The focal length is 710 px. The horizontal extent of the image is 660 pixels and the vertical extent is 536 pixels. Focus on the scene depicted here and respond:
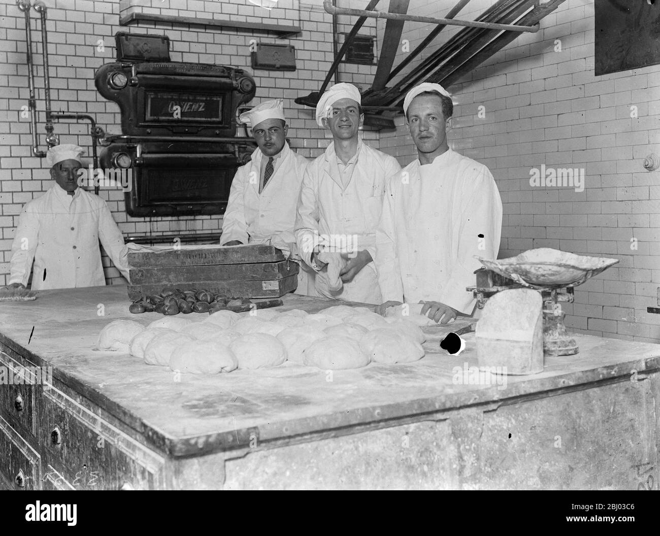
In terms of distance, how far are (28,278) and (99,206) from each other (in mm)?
824

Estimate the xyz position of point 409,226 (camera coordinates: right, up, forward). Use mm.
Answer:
(389, 204, 3479)

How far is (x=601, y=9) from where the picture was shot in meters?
4.92

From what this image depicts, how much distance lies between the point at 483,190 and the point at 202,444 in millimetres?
2093

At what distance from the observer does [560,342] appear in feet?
7.39

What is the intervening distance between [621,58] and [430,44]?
2343mm

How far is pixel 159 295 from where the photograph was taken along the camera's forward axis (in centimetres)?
359

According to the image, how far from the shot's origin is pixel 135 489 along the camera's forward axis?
5.70 ft

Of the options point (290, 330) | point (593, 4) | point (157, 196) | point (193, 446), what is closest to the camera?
point (193, 446)

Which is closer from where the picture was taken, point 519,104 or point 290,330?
point 290,330

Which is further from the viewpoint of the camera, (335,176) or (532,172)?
(532,172)

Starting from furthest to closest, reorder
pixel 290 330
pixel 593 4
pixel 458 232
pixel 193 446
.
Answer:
1. pixel 593 4
2. pixel 458 232
3. pixel 290 330
4. pixel 193 446

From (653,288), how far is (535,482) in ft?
10.3

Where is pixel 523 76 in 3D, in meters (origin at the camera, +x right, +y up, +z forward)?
(1.53, 1.51, 5.66)

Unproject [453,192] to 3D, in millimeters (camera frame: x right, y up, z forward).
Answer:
(578, 355, 3338)

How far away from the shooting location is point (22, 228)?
5.54 meters

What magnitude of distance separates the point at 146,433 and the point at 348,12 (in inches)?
124

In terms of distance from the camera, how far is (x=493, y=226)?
3279mm

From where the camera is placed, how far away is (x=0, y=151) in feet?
19.0

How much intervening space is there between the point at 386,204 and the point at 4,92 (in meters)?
3.82

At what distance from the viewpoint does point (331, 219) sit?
4.28 m

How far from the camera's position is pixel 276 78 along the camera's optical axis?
275 inches

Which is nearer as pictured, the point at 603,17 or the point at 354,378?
the point at 354,378
